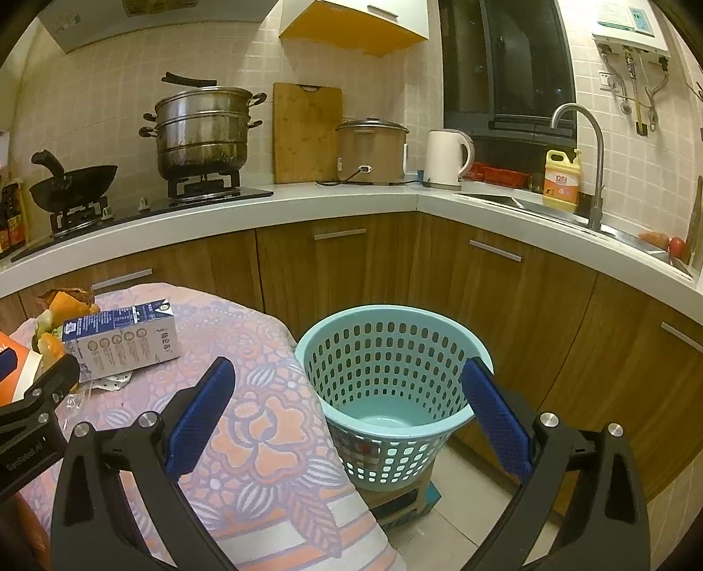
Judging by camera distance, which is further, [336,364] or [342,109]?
[342,109]

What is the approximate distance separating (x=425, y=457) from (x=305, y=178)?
105.3cm

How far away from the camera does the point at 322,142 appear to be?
41.75 inches

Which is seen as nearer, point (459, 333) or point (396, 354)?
point (459, 333)

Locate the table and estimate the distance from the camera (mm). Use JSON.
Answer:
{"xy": [272, 425], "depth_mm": 194}

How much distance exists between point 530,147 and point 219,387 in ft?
4.202

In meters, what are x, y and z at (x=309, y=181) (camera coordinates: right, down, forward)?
(-0.173, -0.429, 1.083)

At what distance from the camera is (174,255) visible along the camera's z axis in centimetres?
45.3

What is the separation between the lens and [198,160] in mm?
578

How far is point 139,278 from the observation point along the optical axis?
420mm

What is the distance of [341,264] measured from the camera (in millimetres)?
687

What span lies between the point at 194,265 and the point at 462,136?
96.3cm

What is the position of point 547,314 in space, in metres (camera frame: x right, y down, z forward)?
(0.414, 0.060, 0.477)

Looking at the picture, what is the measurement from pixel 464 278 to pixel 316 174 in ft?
2.476

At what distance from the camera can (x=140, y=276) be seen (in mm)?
415

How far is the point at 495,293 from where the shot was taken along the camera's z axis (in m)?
0.592

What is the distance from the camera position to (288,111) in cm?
93.9

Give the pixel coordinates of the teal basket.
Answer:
[393, 425]
